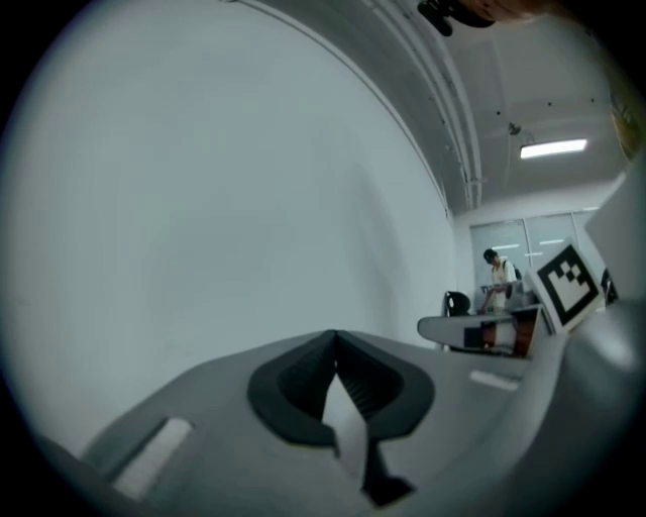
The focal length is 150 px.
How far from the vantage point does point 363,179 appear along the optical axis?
372mm

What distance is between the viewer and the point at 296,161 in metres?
0.237

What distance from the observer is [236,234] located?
0.172 m

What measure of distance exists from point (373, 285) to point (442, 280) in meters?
1.079

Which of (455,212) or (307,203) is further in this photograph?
(455,212)

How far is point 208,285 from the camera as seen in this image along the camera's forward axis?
5.74 inches

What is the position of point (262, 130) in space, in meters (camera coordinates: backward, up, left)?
(-0.195, 0.208, 0.107)

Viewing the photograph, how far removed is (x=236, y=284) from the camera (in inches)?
6.60

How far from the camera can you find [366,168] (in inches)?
15.33

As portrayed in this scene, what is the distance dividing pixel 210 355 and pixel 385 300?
393mm

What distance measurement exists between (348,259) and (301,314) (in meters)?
0.144

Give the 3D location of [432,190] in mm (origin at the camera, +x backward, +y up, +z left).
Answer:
(-1170, 615, -961)

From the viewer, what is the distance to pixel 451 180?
6.793 ft

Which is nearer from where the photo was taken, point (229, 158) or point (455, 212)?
point (229, 158)

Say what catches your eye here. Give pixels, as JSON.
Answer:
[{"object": "person", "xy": [497, 278]}]

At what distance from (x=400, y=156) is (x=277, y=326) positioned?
2.826ft

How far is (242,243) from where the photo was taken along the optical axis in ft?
0.579
